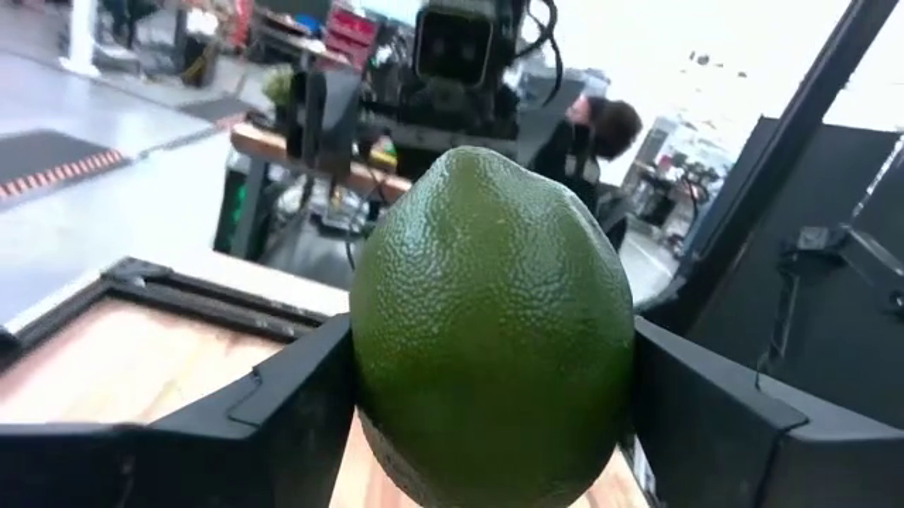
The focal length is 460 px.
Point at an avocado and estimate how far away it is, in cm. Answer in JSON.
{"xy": [492, 323], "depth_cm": 8.5}
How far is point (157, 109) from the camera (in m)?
4.042
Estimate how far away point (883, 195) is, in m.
2.065
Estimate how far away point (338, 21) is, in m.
4.905
